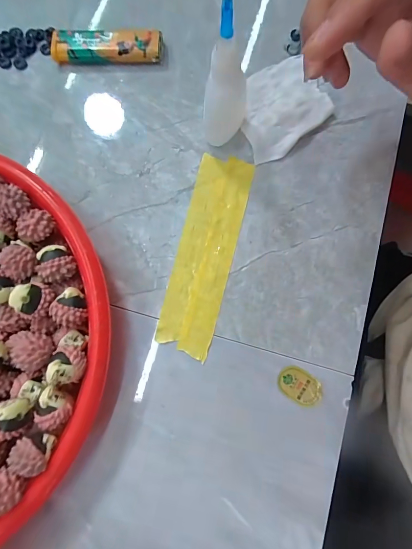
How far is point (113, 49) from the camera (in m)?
0.219
